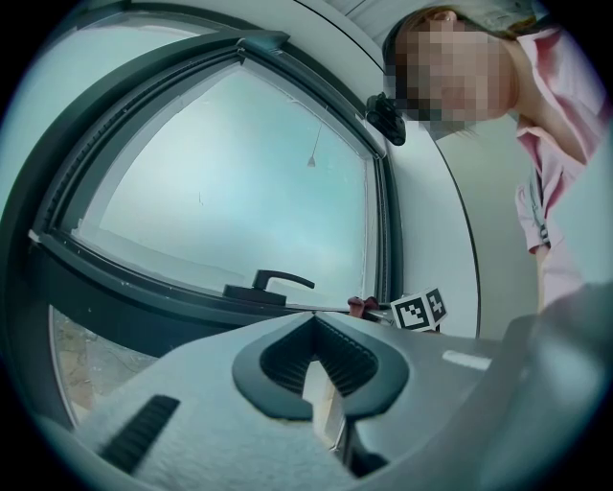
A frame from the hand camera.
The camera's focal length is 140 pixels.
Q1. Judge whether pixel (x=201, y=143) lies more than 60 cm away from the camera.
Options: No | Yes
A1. No

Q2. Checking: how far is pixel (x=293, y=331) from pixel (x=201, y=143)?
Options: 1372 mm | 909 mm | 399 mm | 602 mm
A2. 399 mm

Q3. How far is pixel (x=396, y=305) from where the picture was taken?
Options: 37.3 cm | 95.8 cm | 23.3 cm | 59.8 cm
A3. 23.3 cm

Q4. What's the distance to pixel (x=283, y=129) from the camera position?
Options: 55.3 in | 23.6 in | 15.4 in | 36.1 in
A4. 15.4 in

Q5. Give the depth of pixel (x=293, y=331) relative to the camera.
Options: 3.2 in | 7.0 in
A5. 3.2 in

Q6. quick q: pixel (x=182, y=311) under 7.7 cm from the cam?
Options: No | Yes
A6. No

